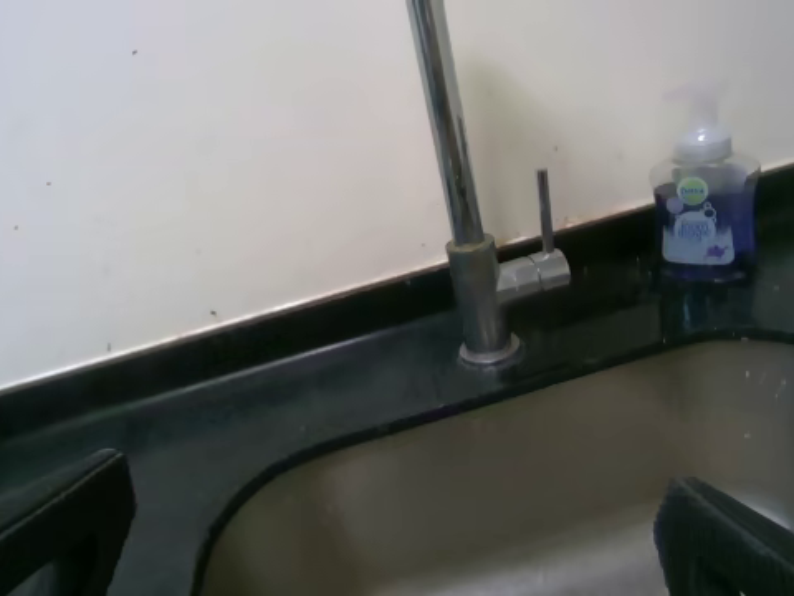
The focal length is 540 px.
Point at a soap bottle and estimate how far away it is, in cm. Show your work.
Position in the image: (703, 181)
Opposite edges: (704, 86), (704, 280)
Span in pixels = 280 − 86 = 194 px
Actual span ≈ 17.1 cm
Depth = focal length × actual span ÷ span in pixels = 540 × 17.1 ÷ 194 = 47.6 cm
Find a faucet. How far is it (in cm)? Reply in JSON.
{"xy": [490, 283], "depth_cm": 42.1}
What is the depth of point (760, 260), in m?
0.499
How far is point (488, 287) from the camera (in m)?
0.421
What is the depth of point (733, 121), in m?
0.555
